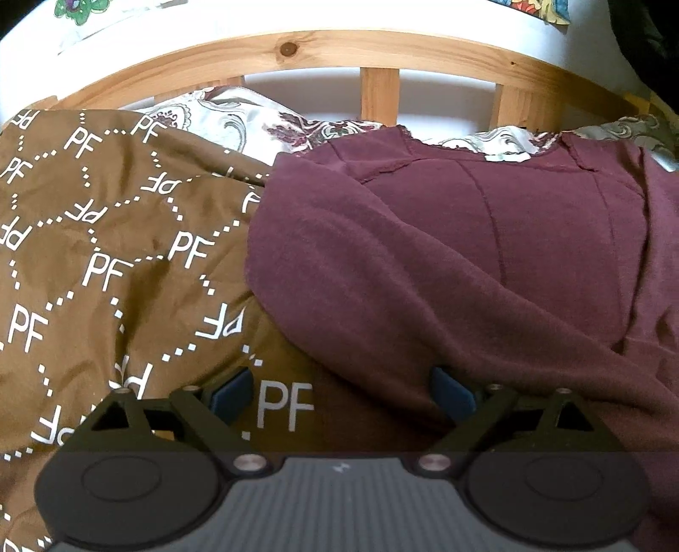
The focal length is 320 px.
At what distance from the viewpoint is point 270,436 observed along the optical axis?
14.5cm

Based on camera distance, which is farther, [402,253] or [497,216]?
[497,216]

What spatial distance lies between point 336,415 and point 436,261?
0.095 meters

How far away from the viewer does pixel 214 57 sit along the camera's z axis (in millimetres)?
271

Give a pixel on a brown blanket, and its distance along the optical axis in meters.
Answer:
(106, 255), 0.165 meters

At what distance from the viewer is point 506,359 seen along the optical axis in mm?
135

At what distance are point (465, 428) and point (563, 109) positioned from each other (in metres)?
0.499

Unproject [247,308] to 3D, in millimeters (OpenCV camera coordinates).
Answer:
(-61, 9, 191)

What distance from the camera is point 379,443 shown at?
14.3 centimetres

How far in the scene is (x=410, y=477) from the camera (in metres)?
0.054

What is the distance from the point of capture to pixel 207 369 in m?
0.164

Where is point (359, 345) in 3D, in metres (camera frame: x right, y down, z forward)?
(0.008, 0.025, 0.156)

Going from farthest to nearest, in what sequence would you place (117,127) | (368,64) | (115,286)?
(368,64) > (117,127) > (115,286)

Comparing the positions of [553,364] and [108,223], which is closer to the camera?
[553,364]

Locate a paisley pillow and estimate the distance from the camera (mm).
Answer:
(238, 115), 288 mm

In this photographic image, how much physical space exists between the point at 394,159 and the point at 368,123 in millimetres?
105

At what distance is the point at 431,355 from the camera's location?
0.145 metres

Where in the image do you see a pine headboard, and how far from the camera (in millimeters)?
(297,47), 278 millimeters

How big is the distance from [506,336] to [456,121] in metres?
0.364

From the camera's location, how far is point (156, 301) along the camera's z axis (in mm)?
179
